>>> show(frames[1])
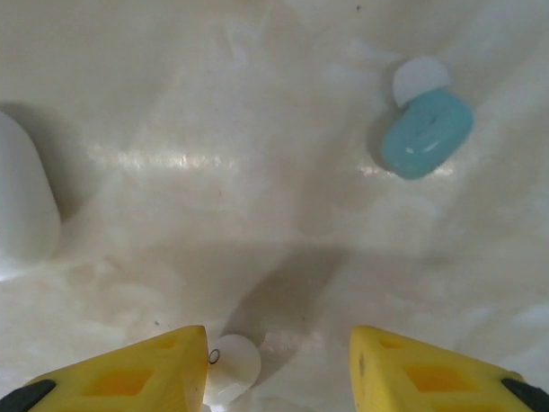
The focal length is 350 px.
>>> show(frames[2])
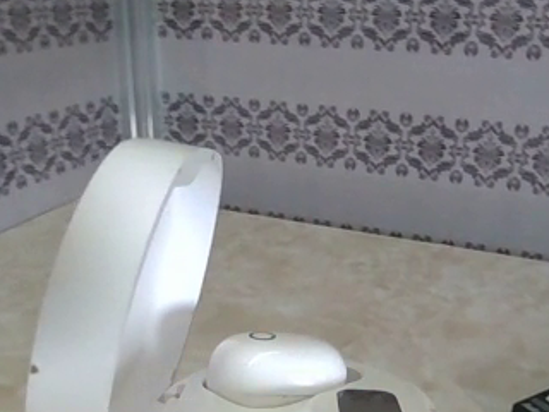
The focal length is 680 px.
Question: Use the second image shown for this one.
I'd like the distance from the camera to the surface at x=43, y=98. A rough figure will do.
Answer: 28 in.

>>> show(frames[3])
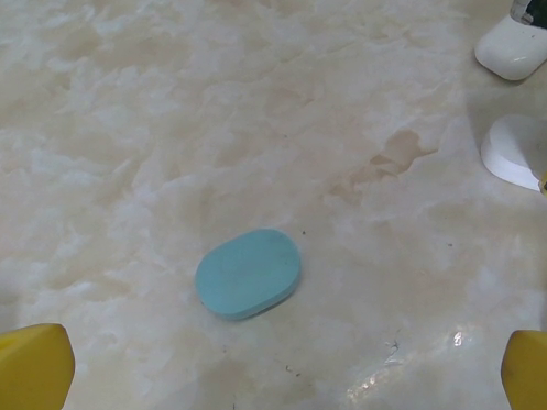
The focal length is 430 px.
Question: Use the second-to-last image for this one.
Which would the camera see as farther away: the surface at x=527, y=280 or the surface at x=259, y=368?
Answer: The surface at x=527, y=280.

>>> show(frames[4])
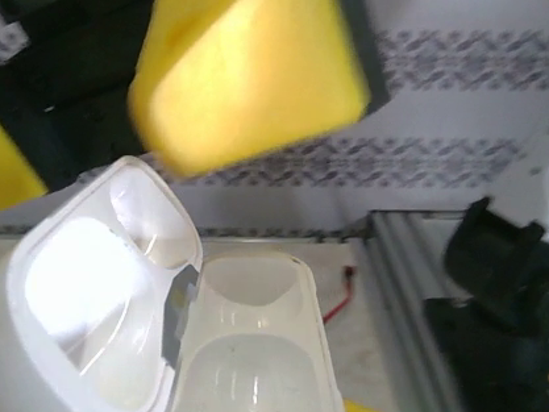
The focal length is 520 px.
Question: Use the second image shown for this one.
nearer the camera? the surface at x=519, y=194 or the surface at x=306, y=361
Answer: The surface at x=306, y=361.

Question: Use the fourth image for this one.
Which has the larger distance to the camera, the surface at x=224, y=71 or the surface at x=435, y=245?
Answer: The surface at x=435, y=245.

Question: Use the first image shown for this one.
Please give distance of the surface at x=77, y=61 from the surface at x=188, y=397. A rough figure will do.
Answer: 3 in.

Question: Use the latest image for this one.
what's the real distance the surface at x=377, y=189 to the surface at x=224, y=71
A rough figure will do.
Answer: 26 in.

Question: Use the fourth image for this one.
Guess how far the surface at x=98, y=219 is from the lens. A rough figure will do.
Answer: 3 in.

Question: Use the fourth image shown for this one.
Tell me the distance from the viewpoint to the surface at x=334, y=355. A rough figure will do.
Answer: 18 in.

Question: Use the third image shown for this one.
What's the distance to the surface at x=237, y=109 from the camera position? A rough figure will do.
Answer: 13 in.

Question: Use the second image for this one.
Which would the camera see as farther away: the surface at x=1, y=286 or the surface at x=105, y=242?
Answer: The surface at x=1, y=286.

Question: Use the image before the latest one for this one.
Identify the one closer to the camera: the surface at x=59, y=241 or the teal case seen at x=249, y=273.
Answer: The teal case seen at x=249, y=273.

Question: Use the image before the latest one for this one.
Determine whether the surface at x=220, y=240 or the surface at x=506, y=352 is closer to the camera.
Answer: The surface at x=506, y=352.

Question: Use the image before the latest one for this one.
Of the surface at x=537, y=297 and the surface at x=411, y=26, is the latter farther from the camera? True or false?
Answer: True.

